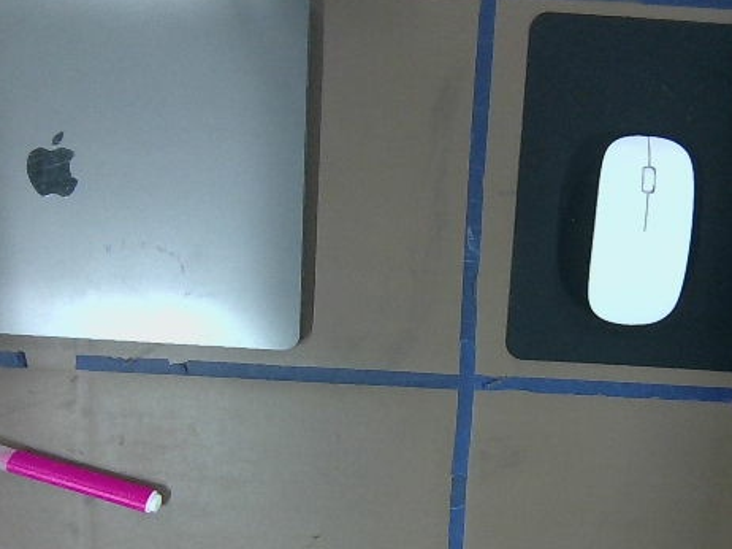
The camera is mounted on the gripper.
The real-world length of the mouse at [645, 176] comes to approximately 11.3 cm.
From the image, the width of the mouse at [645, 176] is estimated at 5.7 cm.
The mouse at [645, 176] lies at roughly 43.6 cm from the camera.
